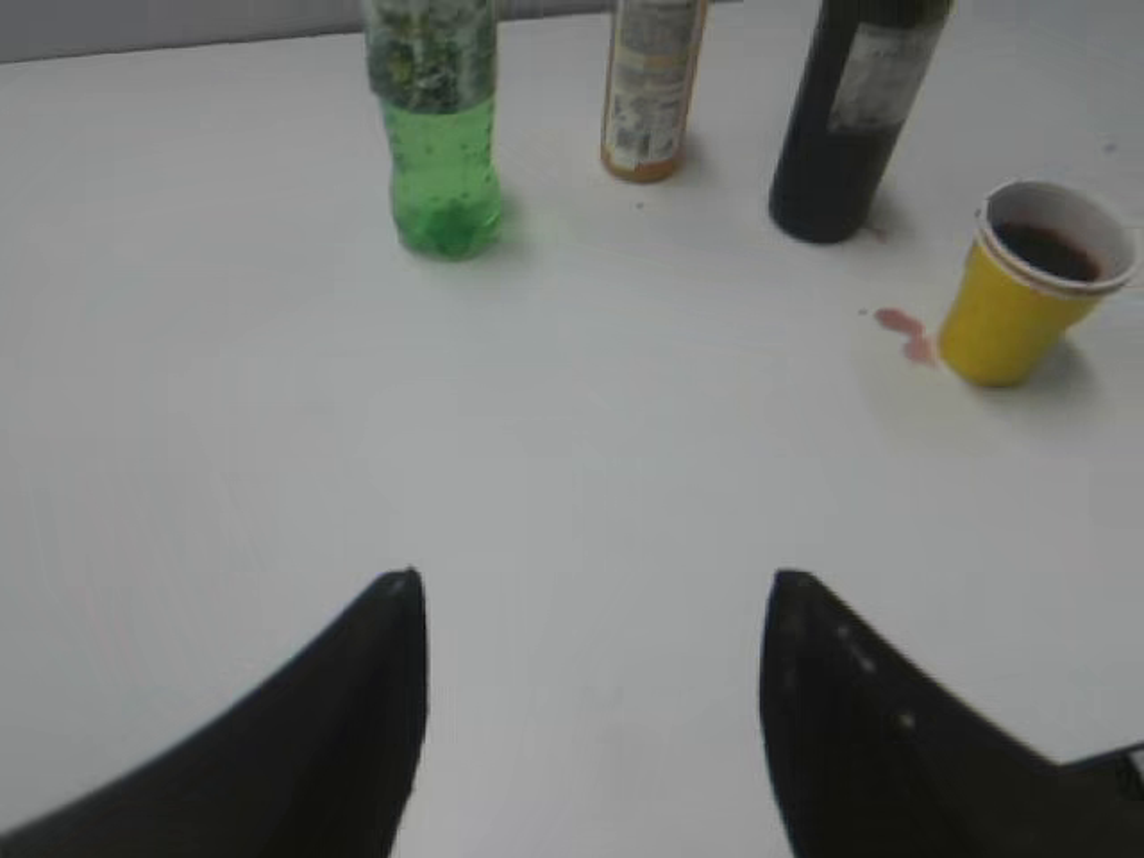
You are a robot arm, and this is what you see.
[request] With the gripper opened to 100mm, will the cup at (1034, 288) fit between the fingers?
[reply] Yes.
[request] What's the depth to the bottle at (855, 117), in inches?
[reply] 17.2in.
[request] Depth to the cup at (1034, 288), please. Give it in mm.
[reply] 385mm.
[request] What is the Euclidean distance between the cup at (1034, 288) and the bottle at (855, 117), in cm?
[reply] 12.3cm.
